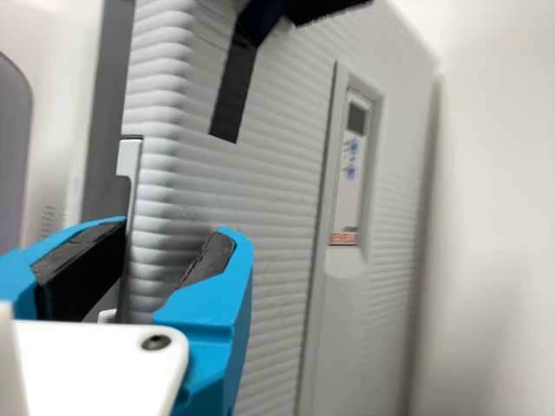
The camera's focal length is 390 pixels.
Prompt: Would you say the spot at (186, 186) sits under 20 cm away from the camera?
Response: yes

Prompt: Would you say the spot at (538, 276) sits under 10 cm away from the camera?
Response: no

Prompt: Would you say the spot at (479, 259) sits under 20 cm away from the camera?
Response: no

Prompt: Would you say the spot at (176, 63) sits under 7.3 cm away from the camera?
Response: no

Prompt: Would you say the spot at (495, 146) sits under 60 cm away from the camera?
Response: yes

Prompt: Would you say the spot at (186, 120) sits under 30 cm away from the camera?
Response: yes

